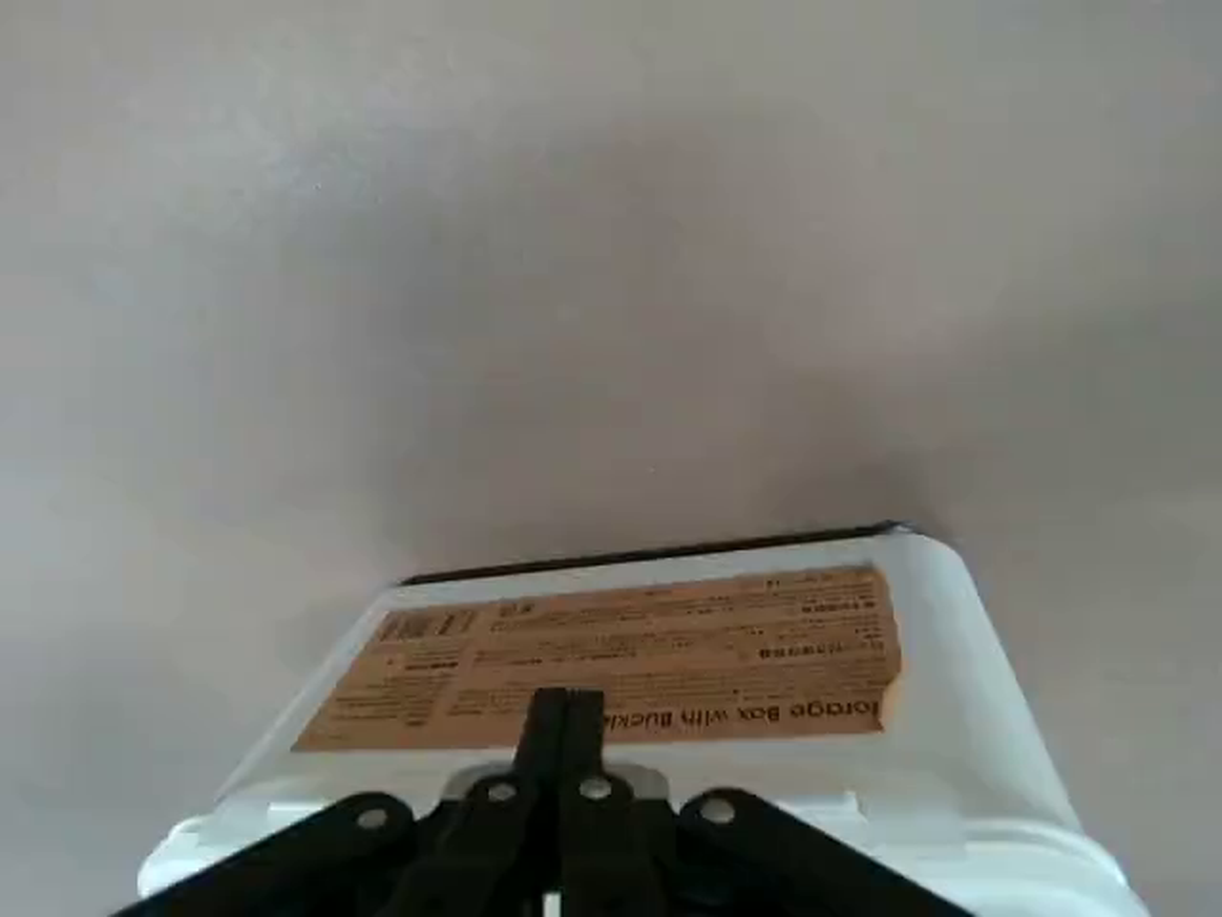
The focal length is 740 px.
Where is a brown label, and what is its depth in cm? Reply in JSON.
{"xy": [774, 654], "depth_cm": 17.8}
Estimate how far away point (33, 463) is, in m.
0.271
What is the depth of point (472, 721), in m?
0.180
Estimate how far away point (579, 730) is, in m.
0.129
